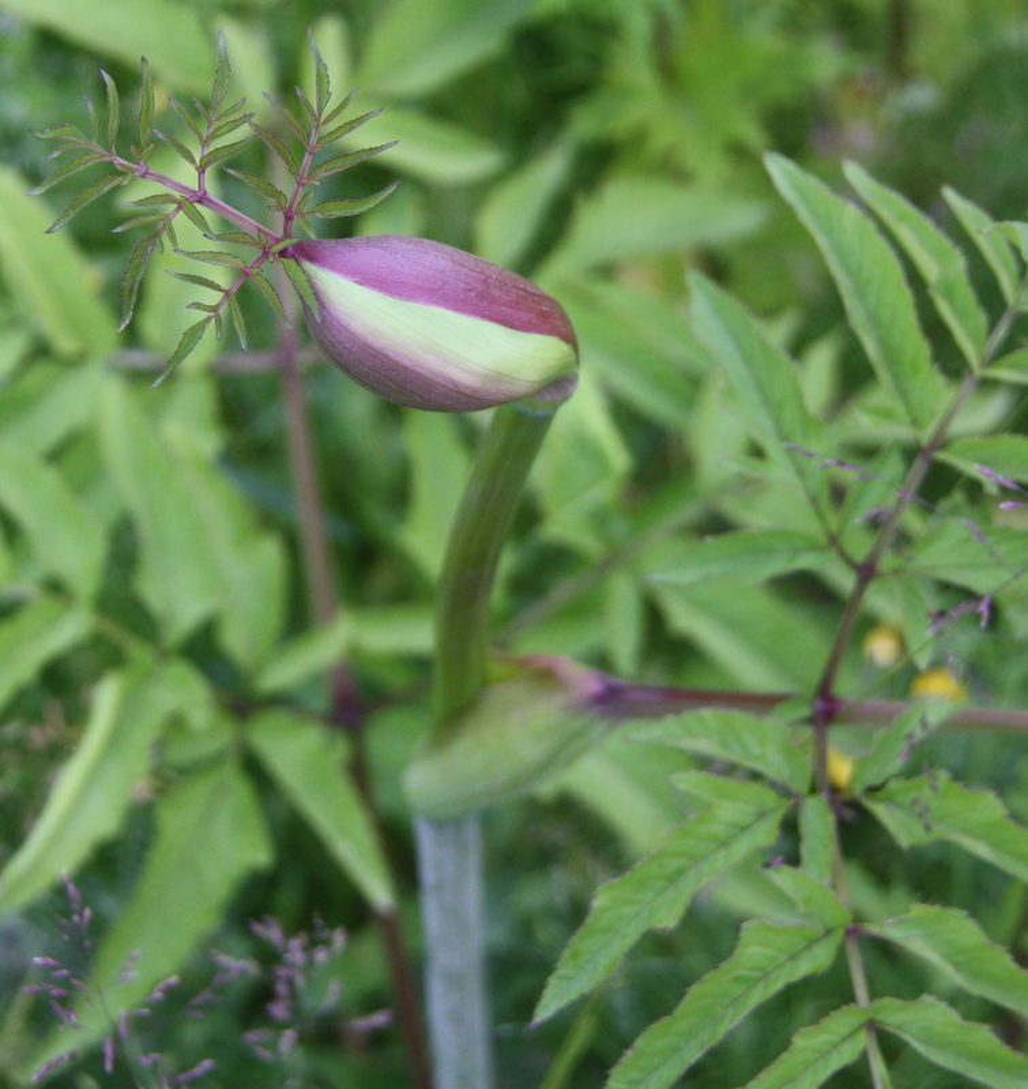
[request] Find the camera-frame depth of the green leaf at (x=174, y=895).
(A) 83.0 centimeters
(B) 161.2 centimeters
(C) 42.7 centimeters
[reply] (C) 42.7 centimeters
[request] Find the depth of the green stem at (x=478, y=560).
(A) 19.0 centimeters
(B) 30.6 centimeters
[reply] (B) 30.6 centimeters
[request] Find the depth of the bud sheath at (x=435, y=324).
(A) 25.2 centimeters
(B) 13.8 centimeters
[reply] (A) 25.2 centimeters
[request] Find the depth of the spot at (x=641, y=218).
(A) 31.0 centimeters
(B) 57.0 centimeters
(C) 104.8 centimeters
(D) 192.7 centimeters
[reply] (B) 57.0 centimeters
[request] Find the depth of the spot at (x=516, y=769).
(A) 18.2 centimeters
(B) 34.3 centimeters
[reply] (B) 34.3 centimeters
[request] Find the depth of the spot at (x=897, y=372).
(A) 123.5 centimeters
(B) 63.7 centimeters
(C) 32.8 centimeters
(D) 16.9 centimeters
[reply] (C) 32.8 centimeters
